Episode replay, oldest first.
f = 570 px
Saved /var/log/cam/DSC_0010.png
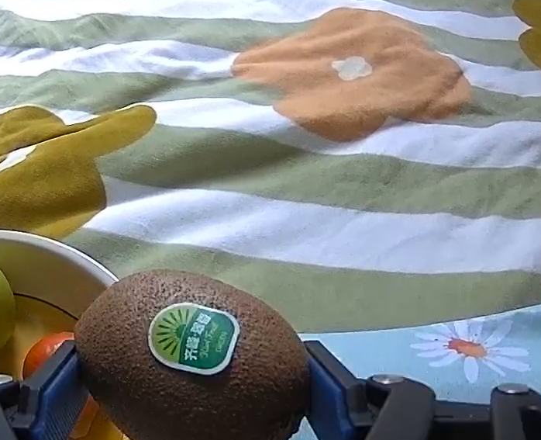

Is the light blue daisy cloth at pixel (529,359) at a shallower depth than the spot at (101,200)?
yes
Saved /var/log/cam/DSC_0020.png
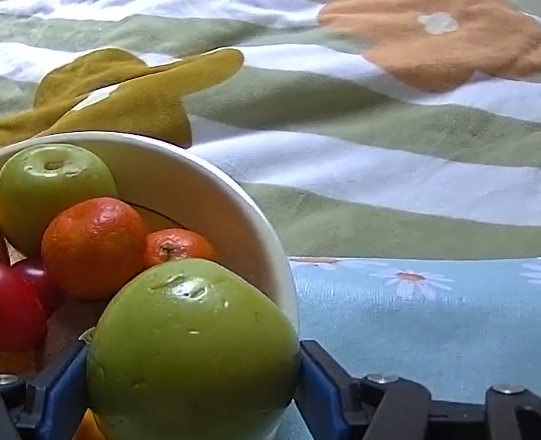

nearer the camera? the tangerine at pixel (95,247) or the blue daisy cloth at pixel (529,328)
The tangerine, I think.
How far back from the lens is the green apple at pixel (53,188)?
The camera is 21.4 cm from the green apple at pixel (53,188).
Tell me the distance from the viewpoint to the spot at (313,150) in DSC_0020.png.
Looks like 53.9 cm.
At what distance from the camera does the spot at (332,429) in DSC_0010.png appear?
Around 10.4 cm.
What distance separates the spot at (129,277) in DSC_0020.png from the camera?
19.5 cm.
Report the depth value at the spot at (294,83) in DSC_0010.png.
66.9 cm from the camera.
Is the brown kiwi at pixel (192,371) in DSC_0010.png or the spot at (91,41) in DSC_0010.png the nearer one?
Pretty sure it's the brown kiwi at pixel (192,371) in DSC_0010.png.
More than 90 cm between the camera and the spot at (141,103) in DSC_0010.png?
no
